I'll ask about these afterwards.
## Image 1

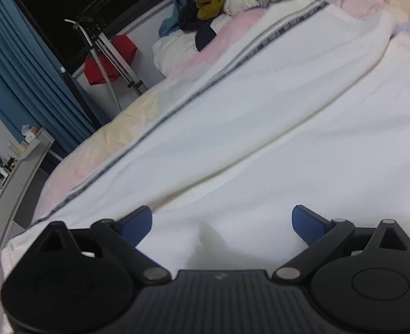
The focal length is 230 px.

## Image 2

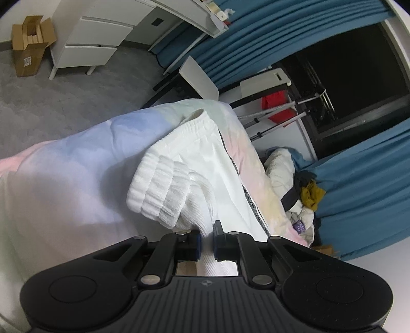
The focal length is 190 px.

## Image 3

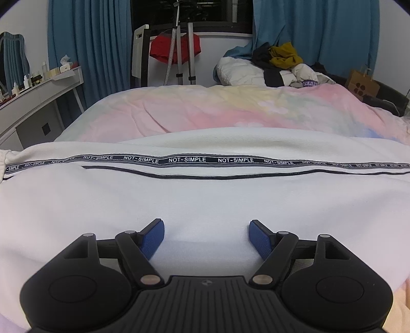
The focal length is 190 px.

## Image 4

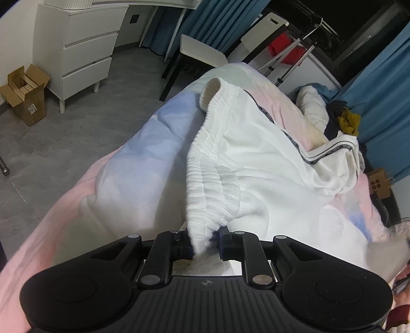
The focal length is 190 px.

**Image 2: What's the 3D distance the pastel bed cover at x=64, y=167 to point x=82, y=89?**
113.6 centimeters

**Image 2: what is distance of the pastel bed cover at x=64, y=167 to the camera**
17.8 centimeters

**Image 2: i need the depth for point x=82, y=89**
93.5 centimeters

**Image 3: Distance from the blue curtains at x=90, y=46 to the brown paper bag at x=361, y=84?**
241.9 centimeters

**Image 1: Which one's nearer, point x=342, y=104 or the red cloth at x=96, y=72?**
Point x=342, y=104

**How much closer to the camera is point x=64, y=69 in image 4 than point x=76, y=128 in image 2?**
21.4 centimeters

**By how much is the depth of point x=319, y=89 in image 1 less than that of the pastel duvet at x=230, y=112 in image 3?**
15.2 centimeters

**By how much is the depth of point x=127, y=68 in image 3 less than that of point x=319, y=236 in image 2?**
56.2 centimeters

